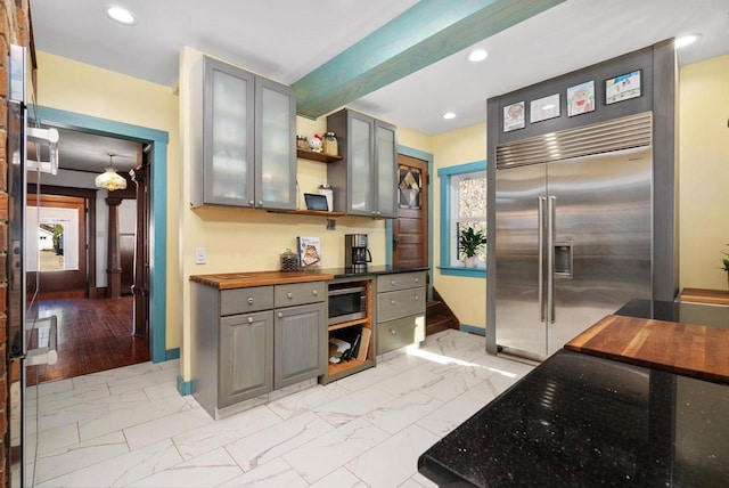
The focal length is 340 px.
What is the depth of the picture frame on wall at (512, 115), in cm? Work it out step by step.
Opposite edges: (514, 103), (514, 130)
Real size ≈ 27.3 cm
Apparent size = 130 - 103 = 27 px
Distance = focal length × real size / apparent size = 340 × 27.3 / 27 = 343.8 cm
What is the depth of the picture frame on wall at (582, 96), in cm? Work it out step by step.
Opposite edges: (593, 80), (568, 116)
Real size ≈ 38.2 cm
Apparent size = √((593 - 568)² + (116 - 80)²) = 44 px
Distance = focal length × real size / apparent size = 340 × 38.2 / 44 = 295.2 cm
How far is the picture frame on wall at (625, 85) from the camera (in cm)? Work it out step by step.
Opposite edges: (605, 92), (641, 82)
Real size ≈ 30.7 cm
Apparent size = √((641 - 605)² + (92 - 82)²) = 37 px
Distance = focal length × real size / apparent size = 340 × 30.7 / 37 = 282.1 cm
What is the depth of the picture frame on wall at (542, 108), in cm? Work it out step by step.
Opposite edges: (529, 112), (559, 104)
Real size ≈ 29.6 cm
Apparent size = √((559 - 529)² + (112 - 104)²) = 31 px
Distance = focal length × real size / apparent size = 340 × 29.6 / 31 = 324.6 cm
